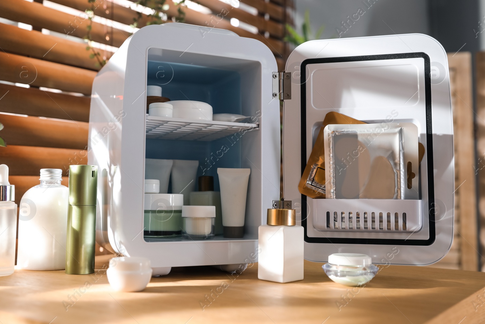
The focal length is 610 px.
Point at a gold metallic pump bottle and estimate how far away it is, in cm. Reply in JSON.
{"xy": [82, 219], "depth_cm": 66.2}
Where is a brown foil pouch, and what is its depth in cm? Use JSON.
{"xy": [318, 158], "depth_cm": 71.7}
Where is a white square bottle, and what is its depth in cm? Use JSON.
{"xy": [281, 247], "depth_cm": 62.0}
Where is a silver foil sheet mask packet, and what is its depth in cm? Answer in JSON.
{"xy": [371, 161], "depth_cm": 68.0}
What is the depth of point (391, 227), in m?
0.686
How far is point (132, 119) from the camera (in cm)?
65.3
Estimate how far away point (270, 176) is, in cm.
71.2
